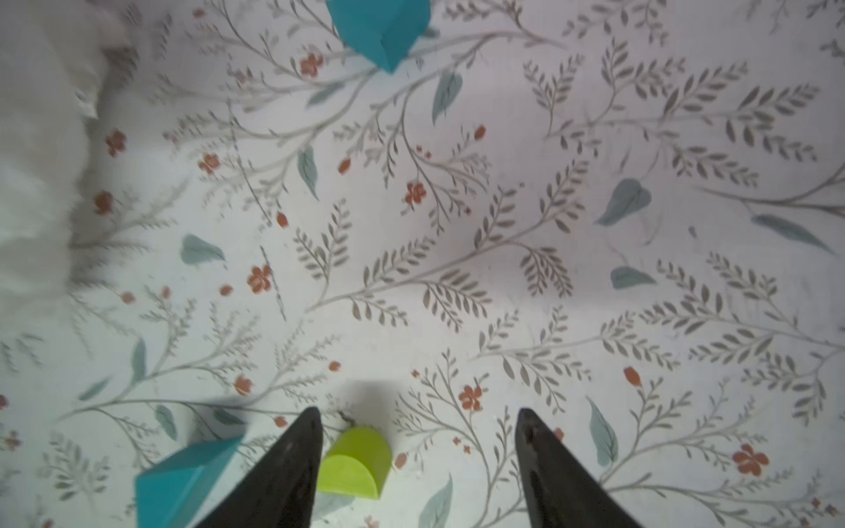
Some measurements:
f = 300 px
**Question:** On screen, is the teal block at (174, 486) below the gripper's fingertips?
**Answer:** yes

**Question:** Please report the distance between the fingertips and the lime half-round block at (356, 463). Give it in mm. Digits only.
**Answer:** 65

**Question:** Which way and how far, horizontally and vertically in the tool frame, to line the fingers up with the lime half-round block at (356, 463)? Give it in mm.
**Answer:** 30 to the left / 54 down

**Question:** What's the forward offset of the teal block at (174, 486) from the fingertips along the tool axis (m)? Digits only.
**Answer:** 0.023

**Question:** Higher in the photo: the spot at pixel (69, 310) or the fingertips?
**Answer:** the spot at pixel (69, 310)

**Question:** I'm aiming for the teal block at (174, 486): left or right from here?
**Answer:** left

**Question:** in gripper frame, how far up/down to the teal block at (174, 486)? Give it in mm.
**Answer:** 77 down

